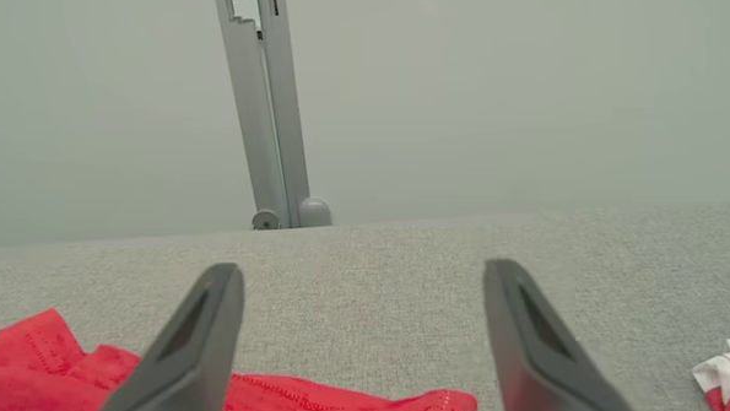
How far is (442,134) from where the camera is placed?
720mm

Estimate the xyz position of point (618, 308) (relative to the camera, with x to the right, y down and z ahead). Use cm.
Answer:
(13.6, 5.6, 33.0)

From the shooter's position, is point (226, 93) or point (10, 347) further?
point (226, 93)

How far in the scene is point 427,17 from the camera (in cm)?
66.2

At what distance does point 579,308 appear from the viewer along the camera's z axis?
331 millimetres

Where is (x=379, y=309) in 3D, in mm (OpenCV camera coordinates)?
(8, 59, 340)

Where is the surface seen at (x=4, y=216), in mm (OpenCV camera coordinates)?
(-465, 15, 759)

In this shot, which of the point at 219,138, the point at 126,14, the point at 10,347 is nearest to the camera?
the point at 10,347

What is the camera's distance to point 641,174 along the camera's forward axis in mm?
738

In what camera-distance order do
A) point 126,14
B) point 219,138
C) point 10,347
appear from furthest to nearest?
point 219,138, point 126,14, point 10,347

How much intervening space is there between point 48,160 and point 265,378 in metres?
0.57

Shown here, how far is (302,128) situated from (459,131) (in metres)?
0.18

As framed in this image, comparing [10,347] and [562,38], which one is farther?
[562,38]

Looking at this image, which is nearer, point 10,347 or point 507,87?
point 10,347

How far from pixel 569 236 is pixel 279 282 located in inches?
7.73

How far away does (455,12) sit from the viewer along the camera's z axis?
659 millimetres

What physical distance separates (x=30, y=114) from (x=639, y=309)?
67.5cm

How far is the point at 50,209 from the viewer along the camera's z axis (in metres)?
0.75

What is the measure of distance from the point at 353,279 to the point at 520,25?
41.2cm

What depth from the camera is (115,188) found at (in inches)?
29.14

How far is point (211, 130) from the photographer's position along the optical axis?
0.71 meters

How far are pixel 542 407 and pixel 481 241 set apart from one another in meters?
0.34

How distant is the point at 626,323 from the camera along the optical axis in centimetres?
31.9
